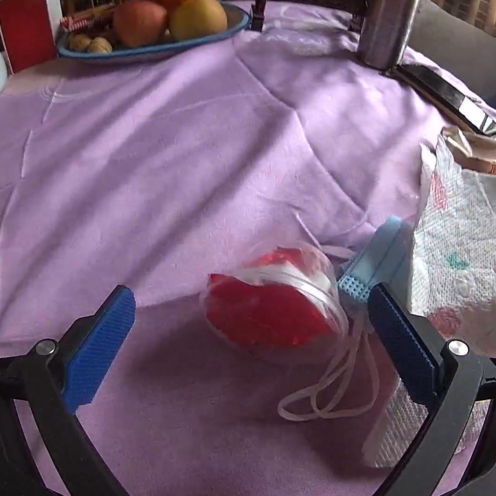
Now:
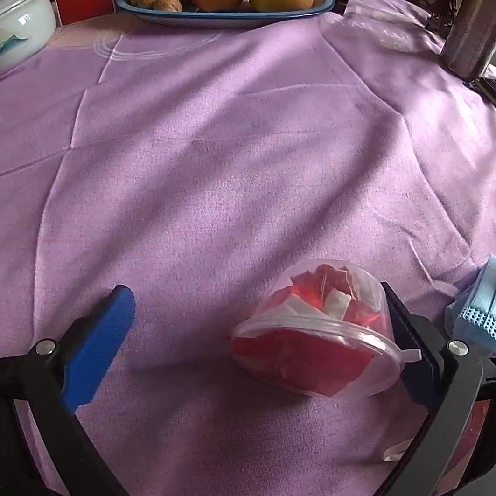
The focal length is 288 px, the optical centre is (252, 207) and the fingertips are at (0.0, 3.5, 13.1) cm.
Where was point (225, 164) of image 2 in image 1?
[133, 173]
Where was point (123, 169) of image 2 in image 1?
[59, 186]
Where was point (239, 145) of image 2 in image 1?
[145, 157]
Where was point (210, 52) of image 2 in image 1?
[130, 85]
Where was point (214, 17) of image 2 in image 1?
[137, 52]
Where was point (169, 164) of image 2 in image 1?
[92, 179]
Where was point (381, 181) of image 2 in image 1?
[266, 167]
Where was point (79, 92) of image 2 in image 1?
[27, 132]
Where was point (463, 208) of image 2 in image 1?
[358, 180]
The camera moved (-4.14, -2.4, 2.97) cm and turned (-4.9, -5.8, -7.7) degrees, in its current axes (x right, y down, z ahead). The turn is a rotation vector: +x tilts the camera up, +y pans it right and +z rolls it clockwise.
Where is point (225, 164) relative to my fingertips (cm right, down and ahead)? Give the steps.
Match in image 1: (133, 173)
Lens distortion: too large to triangulate
Depth ≈ 15.4 cm
Right of the camera = (x - centre x) * depth / focal length = (225 - 252) * 15.4 / 288 = -1.4 cm
Down from the camera = (y - centre y) * depth / focal length = (164 - 207) * 15.4 / 288 = -2.3 cm
From the fingertips = (right, down, depth) - fingertips = (-1.4, -2.3, 15.4) - (0.0, 3.5, 13.1) = (-1.4, -5.8, 2.3) cm
Is that point where the fingertips would close? no
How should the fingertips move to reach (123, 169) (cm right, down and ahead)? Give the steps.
Match in image 1: (59, 186)
Lens distortion: too large to triangulate
Depth ≈ 14.7 cm
Right of the camera ≈ -7.2 cm
Down from the camera ≈ -2.1 cm
From the fingertips = (right, down, depth) - fingertips = (-7.2, -2.1, 14.7) - (0.0, 3.5, 13.1) = (-7.2, -5.6, 1.6) cm
Is that point where the fingertips would close? no
